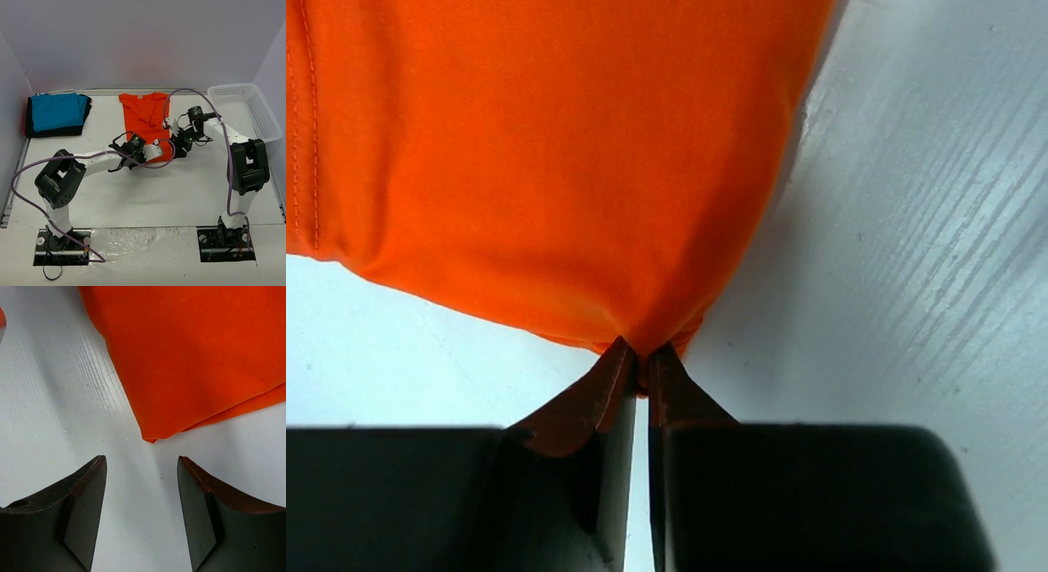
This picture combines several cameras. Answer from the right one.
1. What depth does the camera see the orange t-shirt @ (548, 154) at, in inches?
5.5in.
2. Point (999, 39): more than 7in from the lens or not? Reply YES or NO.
NO.
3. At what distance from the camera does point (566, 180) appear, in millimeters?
140mm.
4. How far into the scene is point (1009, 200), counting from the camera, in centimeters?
11.0cm.
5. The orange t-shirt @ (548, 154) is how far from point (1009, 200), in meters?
0.122m.
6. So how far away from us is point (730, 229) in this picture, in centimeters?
12.9cm.
